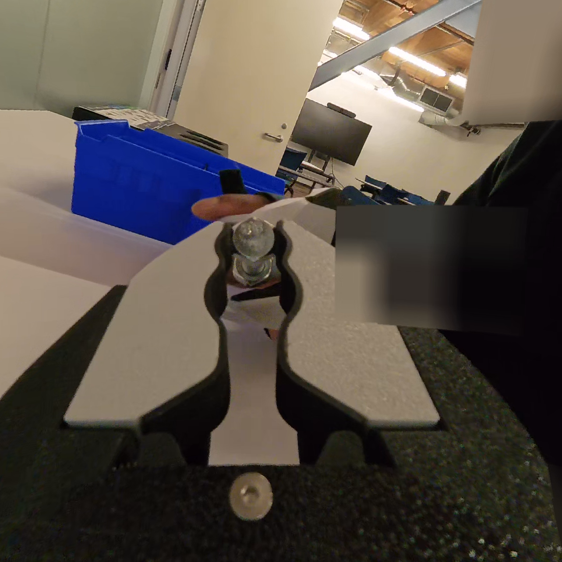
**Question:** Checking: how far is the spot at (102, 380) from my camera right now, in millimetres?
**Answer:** 69 mm, roughly.

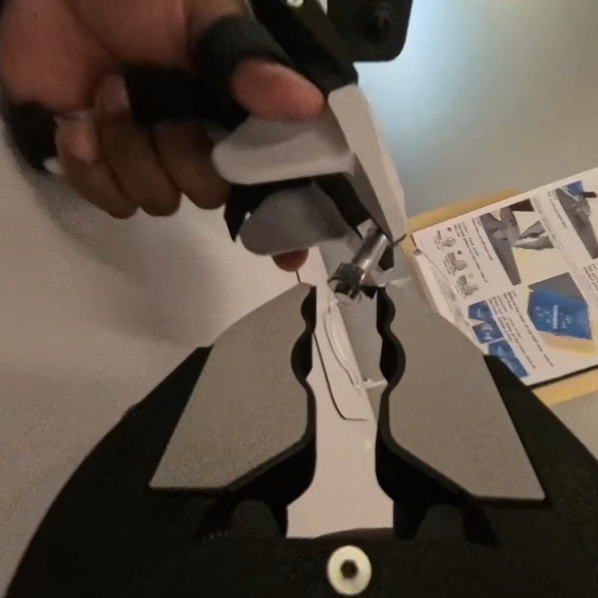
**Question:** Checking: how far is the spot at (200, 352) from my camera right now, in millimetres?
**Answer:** 93 mm, roughly.

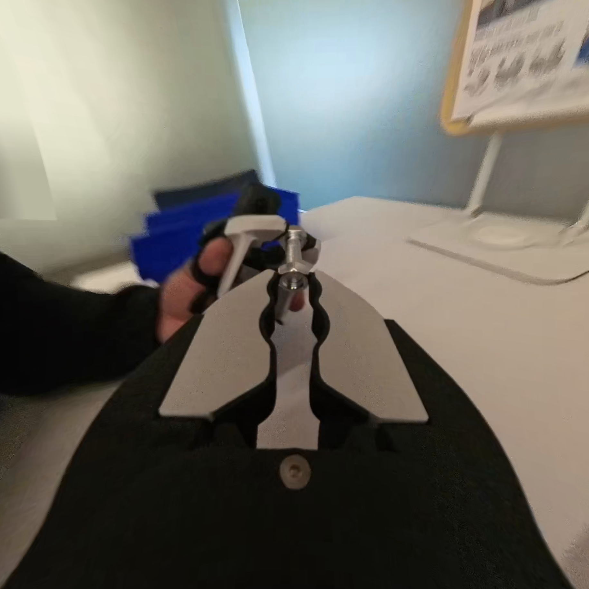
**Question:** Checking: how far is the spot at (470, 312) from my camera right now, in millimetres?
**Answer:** 266 mm, roughly.

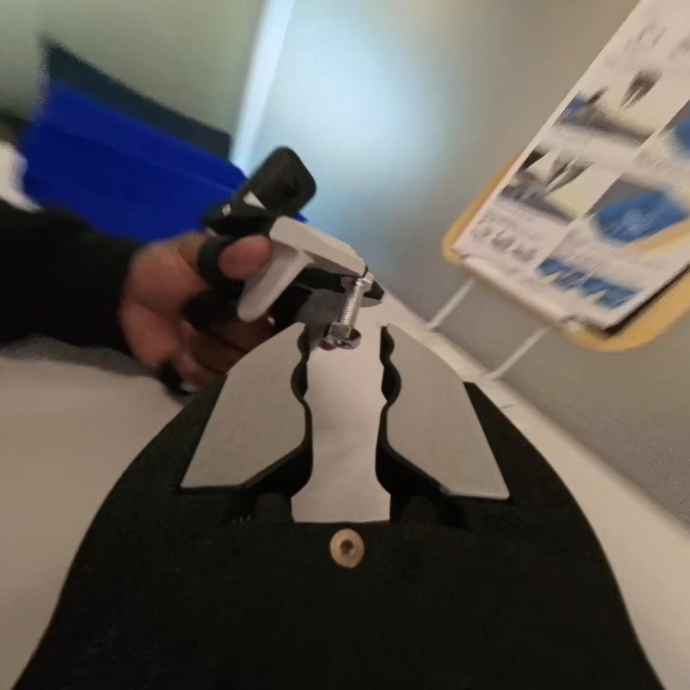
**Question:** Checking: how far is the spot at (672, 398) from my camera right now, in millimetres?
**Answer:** 400 mm, roughly.

